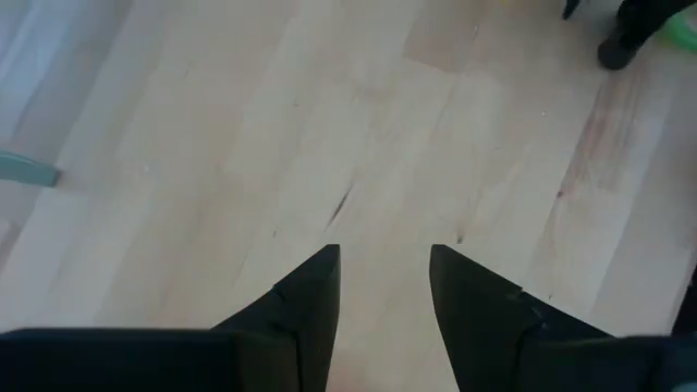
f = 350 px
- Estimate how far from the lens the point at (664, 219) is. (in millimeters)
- About 234mm.
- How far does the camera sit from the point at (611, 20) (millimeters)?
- About 252mm.
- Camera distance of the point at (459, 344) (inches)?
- About 3.3in.
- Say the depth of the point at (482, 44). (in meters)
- About 0.261m.
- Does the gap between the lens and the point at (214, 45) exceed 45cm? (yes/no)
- No.
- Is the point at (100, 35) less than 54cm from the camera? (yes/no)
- Yes.
